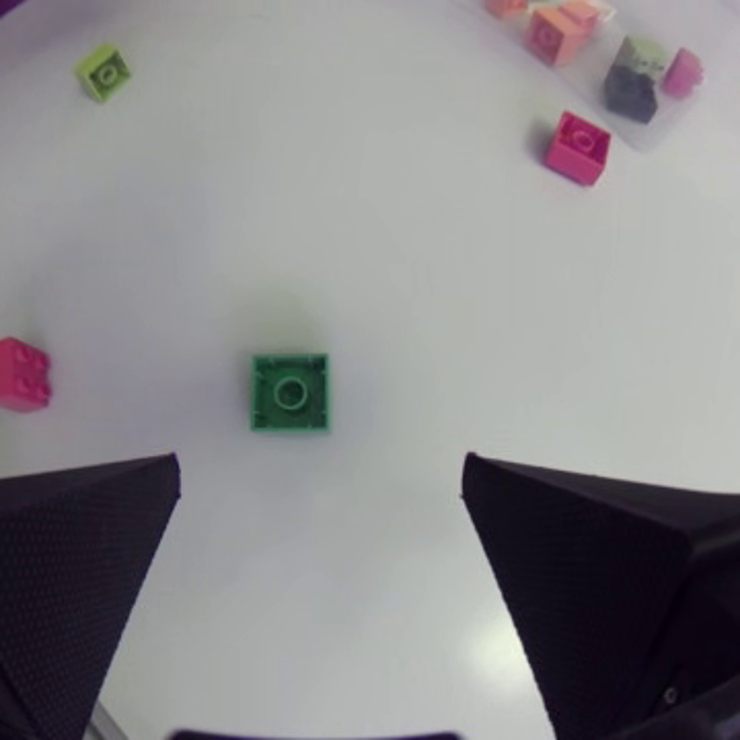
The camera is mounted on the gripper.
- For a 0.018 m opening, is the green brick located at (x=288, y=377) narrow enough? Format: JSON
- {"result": false}
